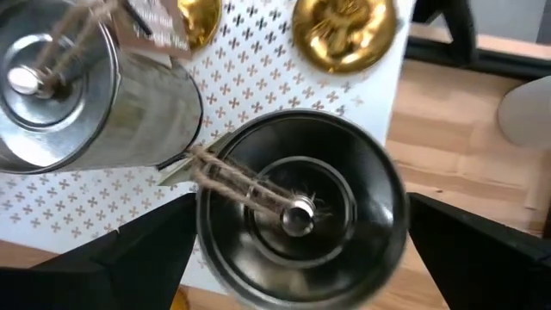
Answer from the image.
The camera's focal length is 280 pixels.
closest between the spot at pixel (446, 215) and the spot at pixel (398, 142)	The spot at pixel (446, 215).
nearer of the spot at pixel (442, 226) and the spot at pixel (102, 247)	The spot at pixel (102, 247).
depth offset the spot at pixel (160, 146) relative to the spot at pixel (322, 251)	5.5 centimeters.
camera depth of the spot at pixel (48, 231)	19.8 centimeters.
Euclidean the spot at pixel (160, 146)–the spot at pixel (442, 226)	13.9 centimeters.
